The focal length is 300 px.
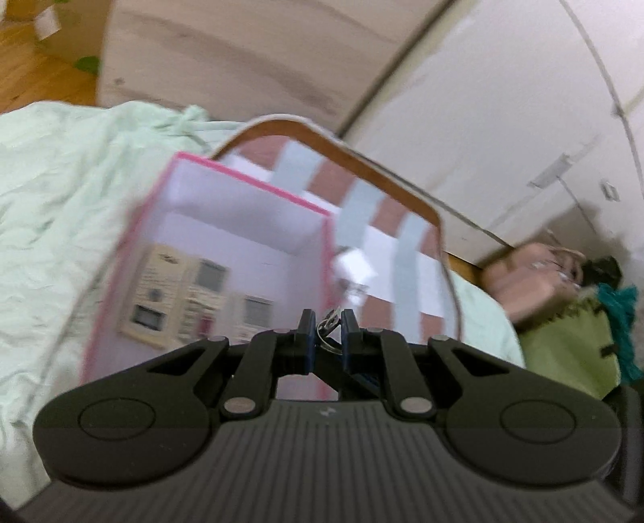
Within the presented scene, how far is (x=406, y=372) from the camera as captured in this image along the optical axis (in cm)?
7.3

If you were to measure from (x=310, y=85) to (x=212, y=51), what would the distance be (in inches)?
6.44

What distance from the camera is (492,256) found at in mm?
726

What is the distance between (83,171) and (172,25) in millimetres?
252

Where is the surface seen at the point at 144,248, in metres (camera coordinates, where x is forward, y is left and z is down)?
(0.303, 0.209, -0.002)

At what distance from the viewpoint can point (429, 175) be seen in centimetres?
50.7

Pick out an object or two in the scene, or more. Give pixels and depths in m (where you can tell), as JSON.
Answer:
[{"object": "pale green sheet", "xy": [60, 201]}, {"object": "small metal key ring", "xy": [328, 324]}, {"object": "green bag", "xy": [564, 346], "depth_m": 0.490}, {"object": "pink-edged open box", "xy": [226, 258], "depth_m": 0.389}]

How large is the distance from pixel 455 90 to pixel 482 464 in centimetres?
46.0

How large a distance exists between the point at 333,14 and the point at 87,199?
411 millimetres

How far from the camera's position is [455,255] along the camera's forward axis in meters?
0.73

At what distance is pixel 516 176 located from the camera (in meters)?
0.49

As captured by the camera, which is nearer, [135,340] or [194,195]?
[135,340]

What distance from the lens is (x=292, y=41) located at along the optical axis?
351 millimetres

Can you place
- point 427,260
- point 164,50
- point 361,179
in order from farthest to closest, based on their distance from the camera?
point 427,260 → point 361,179 → point 164,50

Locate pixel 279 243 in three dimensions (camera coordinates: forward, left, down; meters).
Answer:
(0.432, 0.066, -0.009)

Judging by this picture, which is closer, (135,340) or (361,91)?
(135,340)

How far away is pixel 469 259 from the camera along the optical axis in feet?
2.46

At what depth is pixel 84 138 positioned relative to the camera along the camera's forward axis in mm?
317
